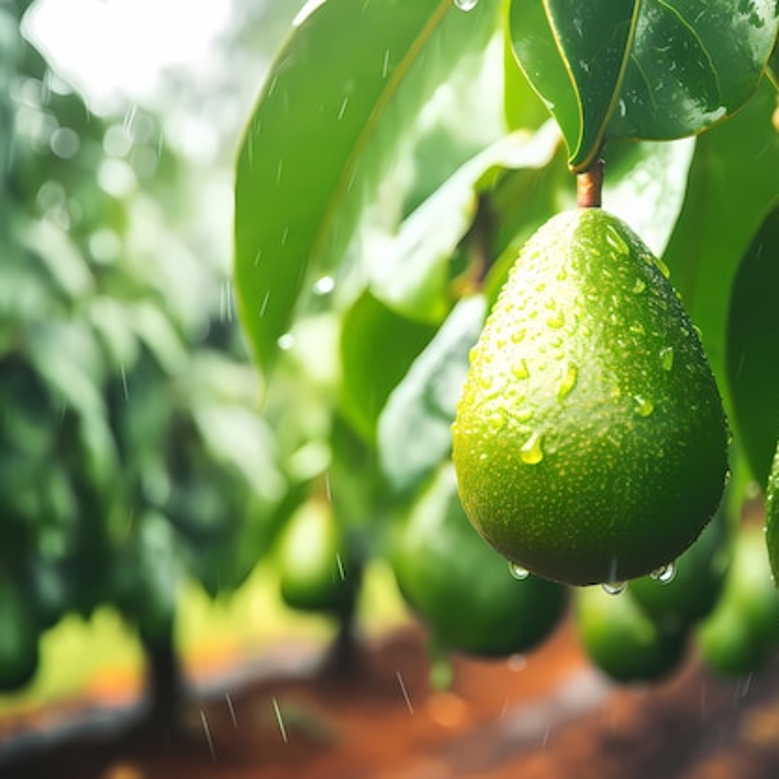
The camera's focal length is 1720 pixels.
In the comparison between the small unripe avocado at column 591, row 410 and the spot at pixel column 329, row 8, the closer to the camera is the small unripe avocado at column 591, row 410.
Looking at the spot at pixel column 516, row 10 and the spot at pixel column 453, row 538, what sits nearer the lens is the spot at pixel column 516, row 10.
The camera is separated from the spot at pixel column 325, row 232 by 65.7 cm.
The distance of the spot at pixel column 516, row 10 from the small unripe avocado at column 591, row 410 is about 11.3 cm.
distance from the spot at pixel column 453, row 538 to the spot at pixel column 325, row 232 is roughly 13.5 cm
